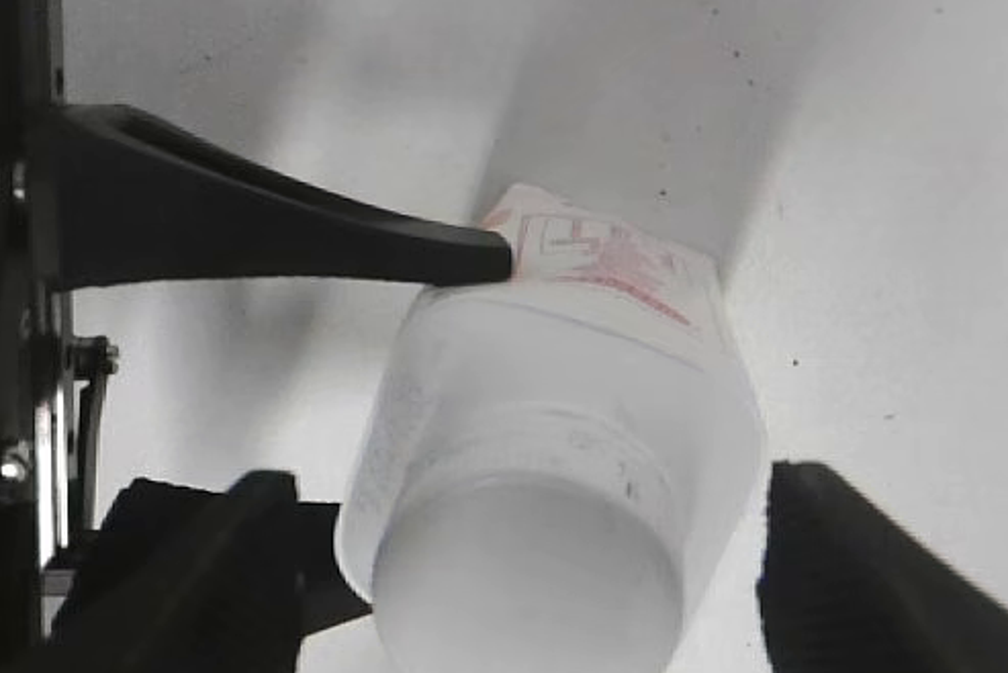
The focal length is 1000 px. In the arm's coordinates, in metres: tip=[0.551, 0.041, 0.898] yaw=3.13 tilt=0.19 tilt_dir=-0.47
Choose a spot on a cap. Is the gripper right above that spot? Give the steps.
Cap: at (526, 600)
Going straight down, the gripper lands at: (535, 541)
Offset right in the image ≈ 0.000 m
Offset up in the image ≈ -0.004 m
Image right, in the arm's axes = (cos(yaw), sin(yaw)) = (cos(3.13), sin(3.13)) = (-1.000, 0.012)
Image up, in the arm's axes = (-sin(yaw), cos(yaw)) = (-0.012, -1.000)
Move = offset right × image right + offset up × image up = 0.000 × (-1.000, 0.012) + (-0.004) × (-0.012, -1.000) = (0.000, 0.004) m
Goal = tip + move = (0.551, 0.041) + (0.000, 0.004) = (0.551, 0.045) m
Length of the move = √(0.000² + 0.004²) = 0.004 m
Lined up (within 0.02 m)? 0.004 < 0.02, so yes
